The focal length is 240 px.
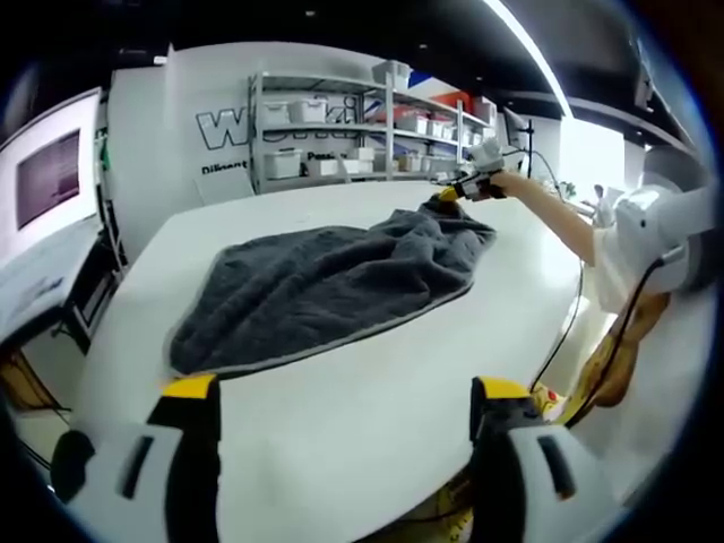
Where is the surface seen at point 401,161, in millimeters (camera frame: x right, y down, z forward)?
(651, -1584, 3176)

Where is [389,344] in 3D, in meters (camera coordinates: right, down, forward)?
(0.033, 0.073, 0.223)

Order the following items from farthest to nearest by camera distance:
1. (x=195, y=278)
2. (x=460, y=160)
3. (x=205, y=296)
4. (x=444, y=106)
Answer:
(x=460, y=160), (x=444, y=106), (x=195, y=278), (x=205, y=296)

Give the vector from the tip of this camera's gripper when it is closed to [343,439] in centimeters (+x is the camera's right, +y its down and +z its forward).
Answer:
(-0.7, 7.0, 1.2)

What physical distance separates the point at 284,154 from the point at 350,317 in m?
2.334

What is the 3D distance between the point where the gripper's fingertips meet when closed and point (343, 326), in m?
0.108

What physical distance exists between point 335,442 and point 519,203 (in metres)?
1.363

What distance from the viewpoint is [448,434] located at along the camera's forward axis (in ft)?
0.437

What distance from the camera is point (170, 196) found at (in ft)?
6.537

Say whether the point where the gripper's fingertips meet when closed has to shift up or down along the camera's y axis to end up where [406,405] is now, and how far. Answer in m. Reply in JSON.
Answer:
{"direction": "down", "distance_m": 0.056}

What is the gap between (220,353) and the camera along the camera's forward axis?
18.5cm

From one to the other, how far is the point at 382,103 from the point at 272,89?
1.776 m

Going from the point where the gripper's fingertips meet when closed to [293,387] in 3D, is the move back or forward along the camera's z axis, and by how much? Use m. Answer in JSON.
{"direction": "forward", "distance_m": 0.053}

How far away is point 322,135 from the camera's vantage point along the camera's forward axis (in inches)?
112.63

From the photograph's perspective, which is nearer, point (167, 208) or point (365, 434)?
point (365, 434)

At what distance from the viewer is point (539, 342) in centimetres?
20.3

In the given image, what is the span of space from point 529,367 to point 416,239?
0.782ft

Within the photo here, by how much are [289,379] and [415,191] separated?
1.022 m

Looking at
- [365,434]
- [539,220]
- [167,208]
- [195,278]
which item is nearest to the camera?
[365,434]

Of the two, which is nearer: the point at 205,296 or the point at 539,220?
the point at 205,296

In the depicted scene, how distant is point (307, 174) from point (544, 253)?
2.439 meters

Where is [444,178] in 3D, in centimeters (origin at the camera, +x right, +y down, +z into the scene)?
(59.0, -61.6, 144.0)

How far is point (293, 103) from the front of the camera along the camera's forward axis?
1.944 m

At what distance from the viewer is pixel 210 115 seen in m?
1.940

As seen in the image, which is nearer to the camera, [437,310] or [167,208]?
[437,310]

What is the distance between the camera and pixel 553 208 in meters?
0.346

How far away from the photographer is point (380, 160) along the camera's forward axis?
2.892 meters
